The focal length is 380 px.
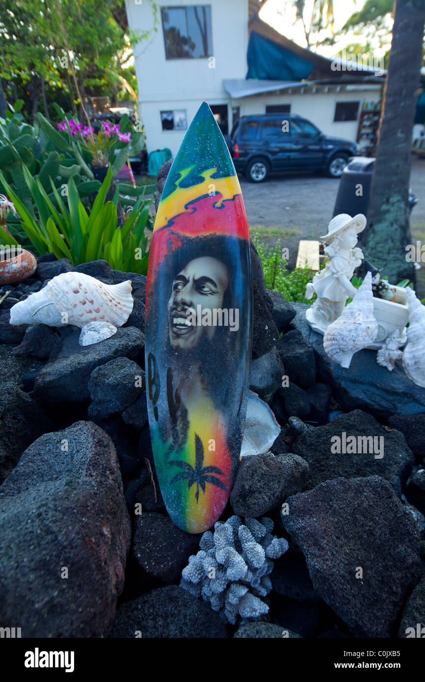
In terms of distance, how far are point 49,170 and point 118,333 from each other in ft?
8.08

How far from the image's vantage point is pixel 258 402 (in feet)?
6.45

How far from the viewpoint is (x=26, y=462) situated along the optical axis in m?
1.52

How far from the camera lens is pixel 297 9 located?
61.5 ft

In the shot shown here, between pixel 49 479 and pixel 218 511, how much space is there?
26.6 inches

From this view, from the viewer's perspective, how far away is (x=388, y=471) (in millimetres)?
1752

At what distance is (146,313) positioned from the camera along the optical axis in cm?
165

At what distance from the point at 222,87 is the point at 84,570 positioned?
13.4 metres

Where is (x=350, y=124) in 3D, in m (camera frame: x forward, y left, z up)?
(12.80, -4.60, 7.22)

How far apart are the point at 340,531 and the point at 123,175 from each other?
1082 cm

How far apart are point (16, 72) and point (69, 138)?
879cm

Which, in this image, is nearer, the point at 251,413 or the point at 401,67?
the point at 251,413

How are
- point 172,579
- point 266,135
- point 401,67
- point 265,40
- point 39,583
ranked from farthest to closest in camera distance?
point 265,40 > point 266,135 > point 401,67 > point 172,579 > point 39,583

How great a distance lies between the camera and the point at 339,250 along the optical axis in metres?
2.41

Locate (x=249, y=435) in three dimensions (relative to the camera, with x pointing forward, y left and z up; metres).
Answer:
(1.89, -0.18, -0.47)

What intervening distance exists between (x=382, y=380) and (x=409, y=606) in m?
1.22

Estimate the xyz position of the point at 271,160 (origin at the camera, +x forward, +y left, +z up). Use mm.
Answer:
(10445, -1612, 4929)

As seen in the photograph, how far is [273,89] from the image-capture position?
1120 centimetres

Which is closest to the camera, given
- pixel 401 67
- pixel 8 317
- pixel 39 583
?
pixel 39 583

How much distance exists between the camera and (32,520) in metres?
1.21

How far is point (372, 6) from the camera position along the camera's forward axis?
18.0 m

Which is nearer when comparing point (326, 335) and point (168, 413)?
point (168, 413)
